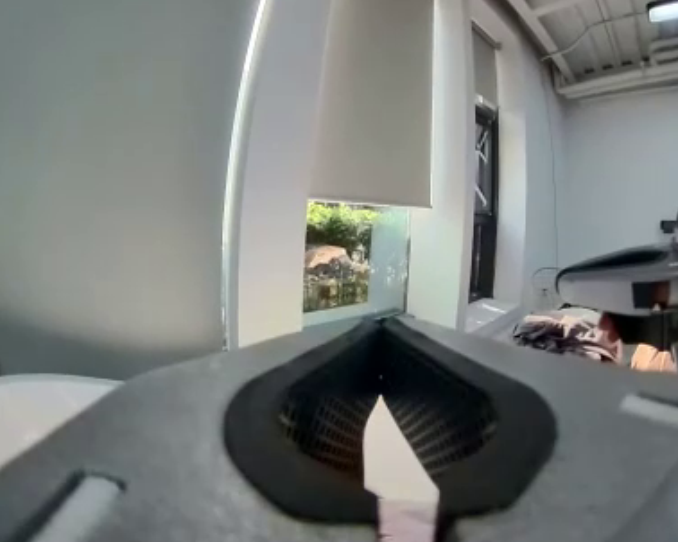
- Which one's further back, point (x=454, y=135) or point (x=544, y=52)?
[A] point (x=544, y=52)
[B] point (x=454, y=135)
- [A]
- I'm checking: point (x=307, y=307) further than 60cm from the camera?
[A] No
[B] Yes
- [B]
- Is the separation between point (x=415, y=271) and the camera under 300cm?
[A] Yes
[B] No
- [A]
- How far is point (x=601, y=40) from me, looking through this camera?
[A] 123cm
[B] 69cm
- [A]
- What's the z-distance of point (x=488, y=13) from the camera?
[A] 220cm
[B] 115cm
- [B]
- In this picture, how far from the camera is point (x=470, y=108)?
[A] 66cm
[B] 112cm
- [B]
